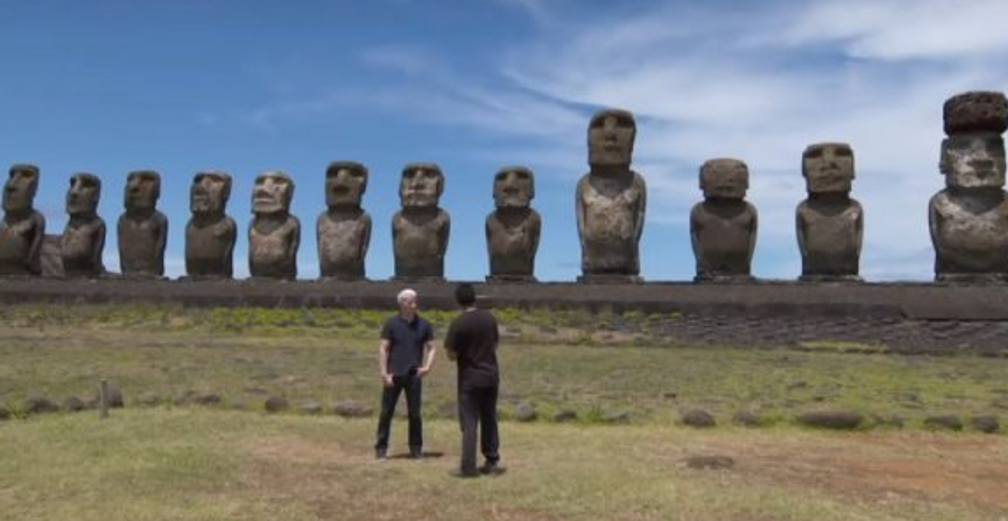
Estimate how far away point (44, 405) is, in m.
10.61
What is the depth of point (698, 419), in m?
10.01
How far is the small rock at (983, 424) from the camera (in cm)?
998.4
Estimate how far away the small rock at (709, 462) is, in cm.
813.3
